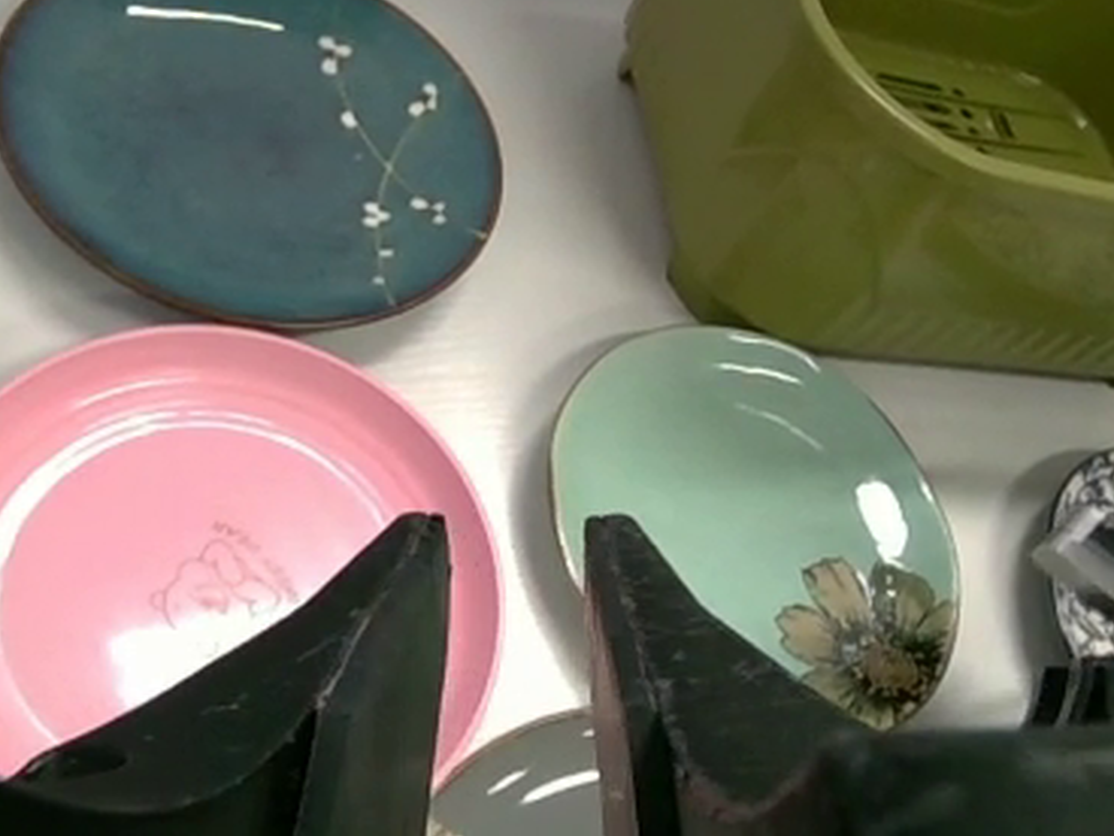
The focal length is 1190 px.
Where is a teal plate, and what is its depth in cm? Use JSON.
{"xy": [779, 492], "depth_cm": 53.7}
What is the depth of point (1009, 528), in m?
0.582
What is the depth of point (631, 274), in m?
0.574
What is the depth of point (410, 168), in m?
0.535
